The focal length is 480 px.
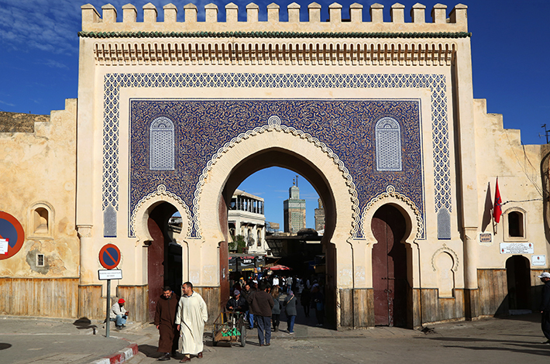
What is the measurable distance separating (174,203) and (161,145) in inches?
58.1

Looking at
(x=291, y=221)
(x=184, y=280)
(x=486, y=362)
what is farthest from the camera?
(x=291, y=221)

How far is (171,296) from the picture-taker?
796cm

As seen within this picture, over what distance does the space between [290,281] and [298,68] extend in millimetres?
12701

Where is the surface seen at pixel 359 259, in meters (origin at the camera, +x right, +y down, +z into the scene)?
(2.00, 1.85, 11.55)

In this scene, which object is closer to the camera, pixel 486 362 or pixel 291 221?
pixel 486 362

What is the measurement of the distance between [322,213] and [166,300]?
6255 centimetres

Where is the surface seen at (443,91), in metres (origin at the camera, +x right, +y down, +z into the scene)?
(4.20, -2.27, 12.09)

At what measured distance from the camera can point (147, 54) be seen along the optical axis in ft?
39.4

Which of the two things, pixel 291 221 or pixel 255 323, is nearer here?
pixel 255 323

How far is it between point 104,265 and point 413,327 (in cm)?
717

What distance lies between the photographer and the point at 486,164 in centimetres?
1191

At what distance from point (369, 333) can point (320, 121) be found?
514 cm

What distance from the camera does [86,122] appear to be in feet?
38.4

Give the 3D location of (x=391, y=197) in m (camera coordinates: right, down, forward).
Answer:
(2.83, 0.37, 11.77)

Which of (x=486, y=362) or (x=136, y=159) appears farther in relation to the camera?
(x=136, y=159)

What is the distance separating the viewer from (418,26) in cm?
1204

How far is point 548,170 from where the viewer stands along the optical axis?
11.9m

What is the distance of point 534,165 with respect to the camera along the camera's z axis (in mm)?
11945

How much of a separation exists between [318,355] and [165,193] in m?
5.63

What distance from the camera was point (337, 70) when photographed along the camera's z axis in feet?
39.7

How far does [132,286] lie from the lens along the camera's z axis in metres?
11.5

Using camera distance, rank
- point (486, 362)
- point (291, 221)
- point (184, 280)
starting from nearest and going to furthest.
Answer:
point (486, 362) → point (184, 280) → point (291, 221)
